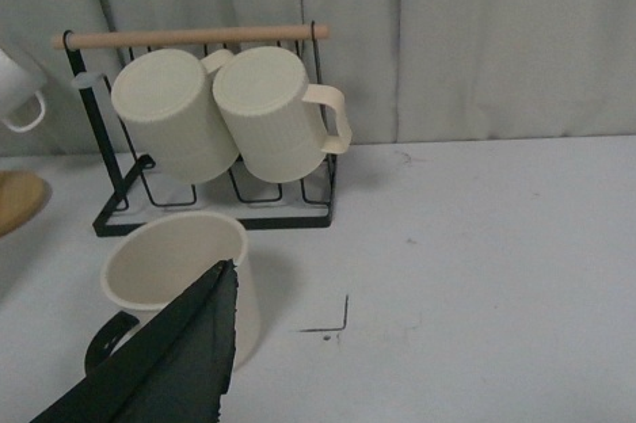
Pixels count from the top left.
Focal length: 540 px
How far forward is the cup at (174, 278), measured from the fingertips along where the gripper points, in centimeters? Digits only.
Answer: 21.7
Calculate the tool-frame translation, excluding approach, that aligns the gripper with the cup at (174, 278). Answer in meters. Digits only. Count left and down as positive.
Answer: (0.169, 0.216)
